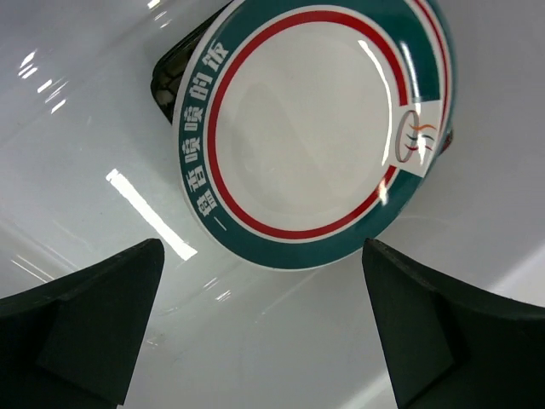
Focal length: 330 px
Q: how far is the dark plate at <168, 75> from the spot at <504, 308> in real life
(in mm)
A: roughly 200 mm
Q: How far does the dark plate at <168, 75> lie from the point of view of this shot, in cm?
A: roughly 20.0 cm
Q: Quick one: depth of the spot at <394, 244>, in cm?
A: roughly 28.8 cm
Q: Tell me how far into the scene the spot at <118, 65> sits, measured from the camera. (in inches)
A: roughly 8.5 in
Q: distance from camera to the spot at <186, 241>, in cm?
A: roughly 28.4 cm
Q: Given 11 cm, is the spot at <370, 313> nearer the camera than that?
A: no
